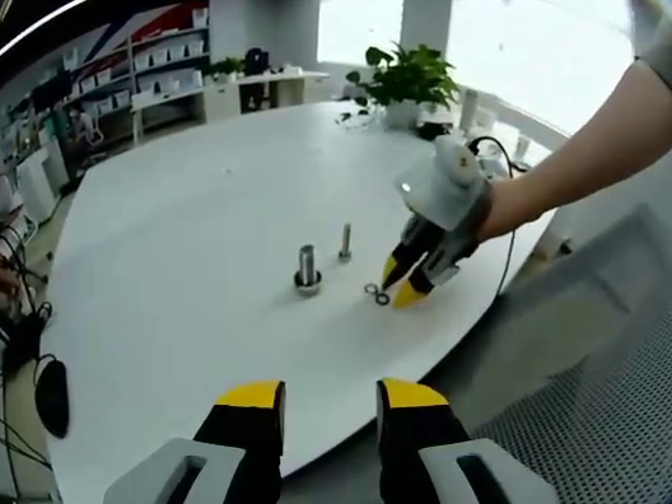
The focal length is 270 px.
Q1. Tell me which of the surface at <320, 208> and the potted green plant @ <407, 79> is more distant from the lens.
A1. The potted green plant @ <407, 79>.

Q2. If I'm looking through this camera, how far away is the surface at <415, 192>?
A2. 0.8 ft.

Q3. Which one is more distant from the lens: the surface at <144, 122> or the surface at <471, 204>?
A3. The surface at <144, 122>.

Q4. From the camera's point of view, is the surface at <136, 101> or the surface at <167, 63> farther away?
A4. The surface at <167, 63>.

